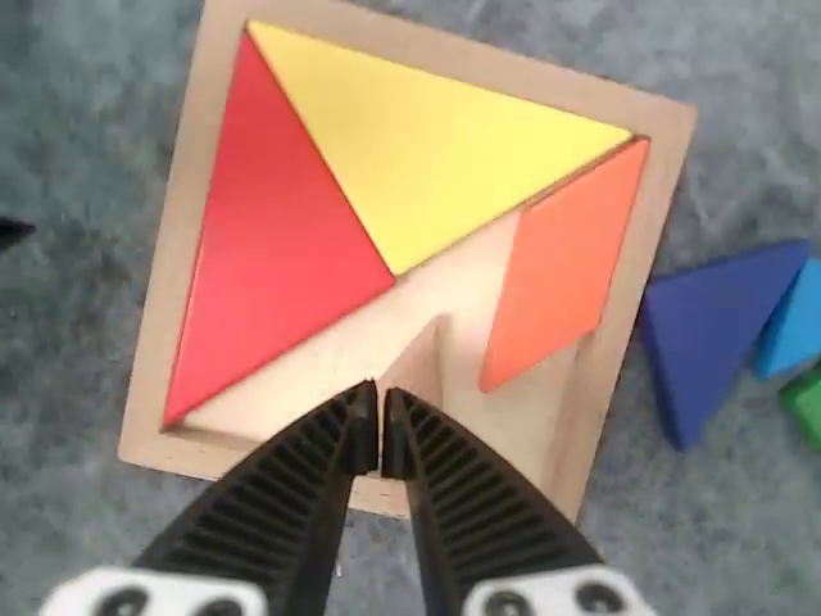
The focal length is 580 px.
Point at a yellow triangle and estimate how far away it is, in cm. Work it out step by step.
Location: (423, 141)
Edge pixels: (385, 262), (440, 76)
Size in pixels = √((440 − 385)² + (262 − 76)²) = 194 px
Physical size ≈ 4.6 cm
Distance = focal length × physical size / size in pixels = 580 × 4.6 / 194 = 13.8 cm
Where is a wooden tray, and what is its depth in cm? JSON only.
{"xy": [178, 257], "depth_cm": 14.4}
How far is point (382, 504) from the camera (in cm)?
15.5
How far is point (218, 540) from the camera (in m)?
0.082
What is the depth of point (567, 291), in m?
0.149
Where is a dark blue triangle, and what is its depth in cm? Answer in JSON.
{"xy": [706, 326], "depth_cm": 15.3}
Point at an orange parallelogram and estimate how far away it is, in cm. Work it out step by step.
Location: (563, 270)
Edge pixels: (511, 250), (611, 278)
Size in pixels = √((611 − 511)² + (278 − 250)²) = 104 px
Physical size ≈ 2.7 cm
Distance = focal length × physical size / size in pixels = 580 × 2.7 / 104 = 15.1 cm
